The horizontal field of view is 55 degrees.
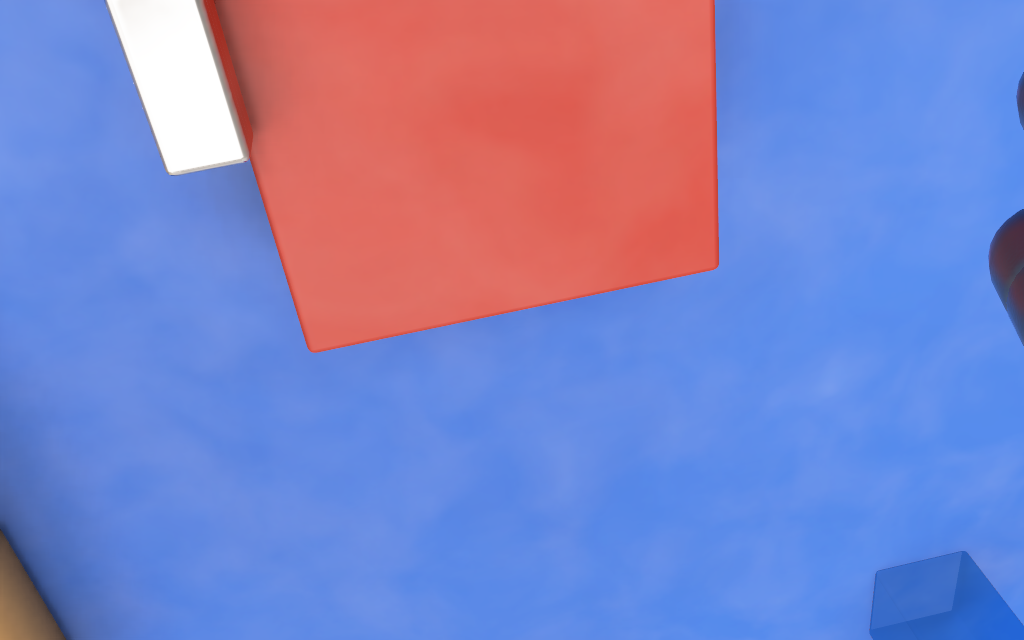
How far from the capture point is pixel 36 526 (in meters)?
0.346

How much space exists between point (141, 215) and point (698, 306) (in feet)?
0.613

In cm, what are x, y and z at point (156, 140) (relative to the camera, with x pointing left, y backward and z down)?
(7.2, -19.9, -3.7)

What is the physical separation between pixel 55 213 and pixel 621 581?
0.264m

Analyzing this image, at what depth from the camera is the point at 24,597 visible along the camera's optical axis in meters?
0.347

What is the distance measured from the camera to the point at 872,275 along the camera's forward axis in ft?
1.153

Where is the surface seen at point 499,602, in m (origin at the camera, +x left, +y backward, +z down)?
(0.005, -0.409, 0.119)

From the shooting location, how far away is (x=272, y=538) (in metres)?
0.368

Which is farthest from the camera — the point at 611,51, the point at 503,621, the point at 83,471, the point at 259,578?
the point at 503,621

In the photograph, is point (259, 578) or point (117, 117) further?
point (259, 578)

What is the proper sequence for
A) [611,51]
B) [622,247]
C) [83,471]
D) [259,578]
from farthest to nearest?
1. [259,578]
2. [83,471]
3. [622,247]
4. [611,51]

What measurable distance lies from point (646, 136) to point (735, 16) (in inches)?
3.23

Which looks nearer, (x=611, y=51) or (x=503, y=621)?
(x=611, y=51)

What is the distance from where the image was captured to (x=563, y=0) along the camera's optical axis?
0.212 meters

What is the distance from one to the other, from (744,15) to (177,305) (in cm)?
19.7

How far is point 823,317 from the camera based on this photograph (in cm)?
35.8

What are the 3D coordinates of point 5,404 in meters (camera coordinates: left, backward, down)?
(0.165, -0.318, 0.028)

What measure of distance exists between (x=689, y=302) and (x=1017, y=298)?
0.733 ft

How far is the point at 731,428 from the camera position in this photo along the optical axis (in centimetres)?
37.9

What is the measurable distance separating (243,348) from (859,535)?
27.5cm

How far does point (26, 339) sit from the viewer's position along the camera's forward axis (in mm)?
307

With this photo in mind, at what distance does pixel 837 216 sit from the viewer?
33.5 cm

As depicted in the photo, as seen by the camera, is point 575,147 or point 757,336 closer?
point 575,147
